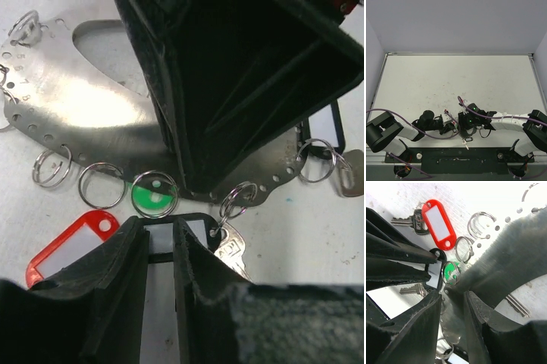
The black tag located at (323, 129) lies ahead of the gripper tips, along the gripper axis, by 6.2 centimeters.
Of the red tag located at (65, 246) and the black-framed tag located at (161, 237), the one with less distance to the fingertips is the black-framed tag.
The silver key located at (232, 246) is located 4.1 centimeters from the end effector's fingertips.
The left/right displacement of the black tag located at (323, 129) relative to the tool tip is 9.2 centimeters to the right.
